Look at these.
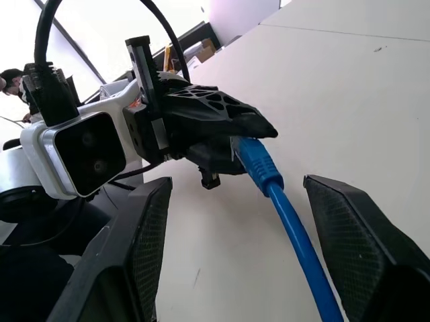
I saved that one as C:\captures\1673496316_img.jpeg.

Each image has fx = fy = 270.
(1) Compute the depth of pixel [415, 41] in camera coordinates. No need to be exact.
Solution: Pixel [415, 41] sits 29 cm from the camera.
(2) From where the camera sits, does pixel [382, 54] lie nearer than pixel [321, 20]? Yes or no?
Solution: Yes
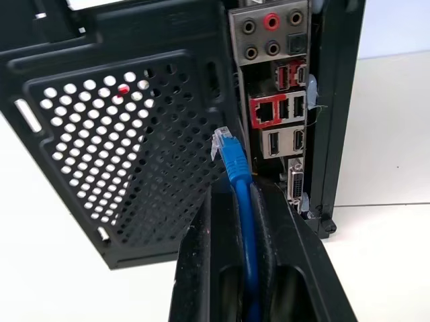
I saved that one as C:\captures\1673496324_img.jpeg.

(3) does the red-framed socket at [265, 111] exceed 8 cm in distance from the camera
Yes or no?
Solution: Yes
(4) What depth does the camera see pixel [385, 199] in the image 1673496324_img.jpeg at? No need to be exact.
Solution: The distance from the camera to pixel [385, 199] in the image 1673496324_img.jpeg comes out to 24 cm.
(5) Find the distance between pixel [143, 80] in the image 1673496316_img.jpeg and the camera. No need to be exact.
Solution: Pixel [143, 80] in the image 1673496316_img.jpeg is at a depth of 16 cm.
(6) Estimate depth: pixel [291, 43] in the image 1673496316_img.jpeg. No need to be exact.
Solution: The z-distance from the camera to pixel [291, 43] in the image 1673496316_img.jpeg is 47 cm.
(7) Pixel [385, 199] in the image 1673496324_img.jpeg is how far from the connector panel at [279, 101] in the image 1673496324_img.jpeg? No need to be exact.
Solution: Between the connector panel at [279, 101] in the image 1673496324_img.jpeg and pixel [385, 199] in the image 1673496324_img.jpeg, the distance is 17 cm.
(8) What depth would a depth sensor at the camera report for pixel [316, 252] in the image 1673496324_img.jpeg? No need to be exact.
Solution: The z-distance from the camera to pixel [316, 252] in the image 1673496324_img.jpeg is 6 cm.
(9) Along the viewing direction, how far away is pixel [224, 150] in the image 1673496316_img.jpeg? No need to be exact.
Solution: The picture puts pixel [224, 150] in the image 1673496316_img.jpeg at a depth of 15 cm.
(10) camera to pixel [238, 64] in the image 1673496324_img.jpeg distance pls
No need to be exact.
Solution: The distance from the camera to pixel [238, 64] in the image 1673496324_img.jpeg comes out to 14 cm.
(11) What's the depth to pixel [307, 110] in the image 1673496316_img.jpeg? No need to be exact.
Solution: The scene depth at pixel [307, 110] in the image 1673496316_img.jpeg is 30 cm.
